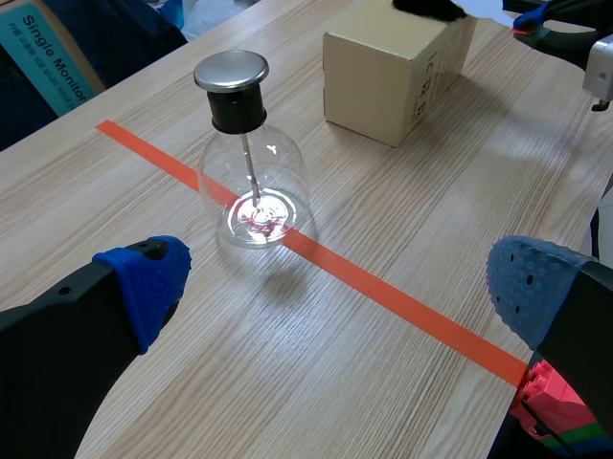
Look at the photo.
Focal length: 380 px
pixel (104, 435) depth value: 26.1 centimetres
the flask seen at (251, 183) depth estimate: 29.3 centimetres
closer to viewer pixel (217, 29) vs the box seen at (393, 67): the box seen at (393, 67)
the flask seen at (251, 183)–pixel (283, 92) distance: 24.0 centimetres
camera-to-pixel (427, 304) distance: 30.0 centimetres
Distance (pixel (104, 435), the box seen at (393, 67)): 38.0 centimetres
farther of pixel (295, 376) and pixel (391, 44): pixel (391, 44)
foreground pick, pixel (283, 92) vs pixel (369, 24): pixel (369, 24)
